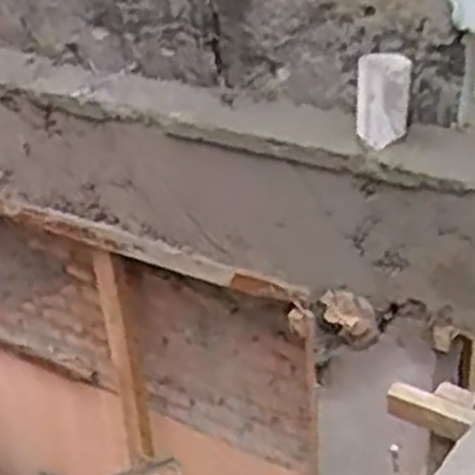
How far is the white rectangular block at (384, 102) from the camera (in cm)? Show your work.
Endpoints: (386, 52), (379, 150)
Actual span ≈ 17.6 cm
Span in pixels = √((386 - 379)² + (150 - 52)²) = 98 px
Focal length ≈ 900 px
Depth = focal length · actual span / span in pixels = 900 · 17.6 / 98 = 161.6 cm
